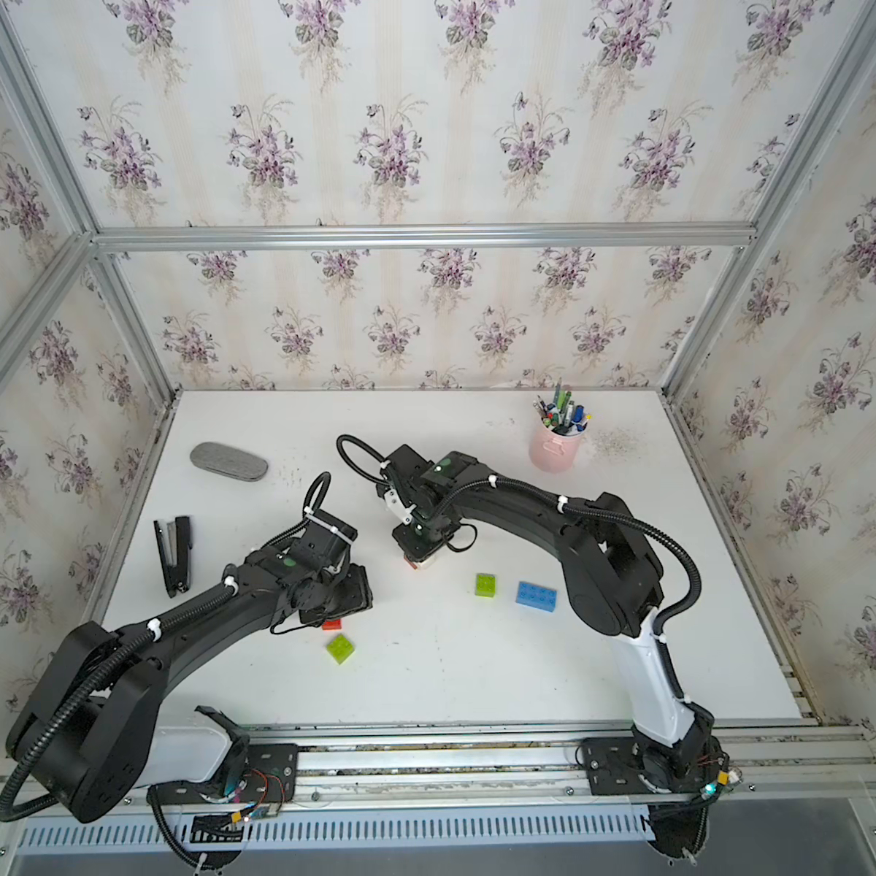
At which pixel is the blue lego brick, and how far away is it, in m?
(528, 593), 0.897 m
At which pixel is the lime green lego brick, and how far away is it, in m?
(340, 648), 0.840 m
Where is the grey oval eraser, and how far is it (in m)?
(225, 459), 1.046 m
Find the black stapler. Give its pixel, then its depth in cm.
(175, 536), 95.5 cm
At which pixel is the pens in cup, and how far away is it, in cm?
(562, 417), 105.8 cm
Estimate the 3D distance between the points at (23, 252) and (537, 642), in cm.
100.0
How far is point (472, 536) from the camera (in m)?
0.790
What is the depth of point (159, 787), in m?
0.722
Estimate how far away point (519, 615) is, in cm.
89.3
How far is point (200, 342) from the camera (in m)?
1.150
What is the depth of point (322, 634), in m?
0.869
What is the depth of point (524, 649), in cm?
85.7
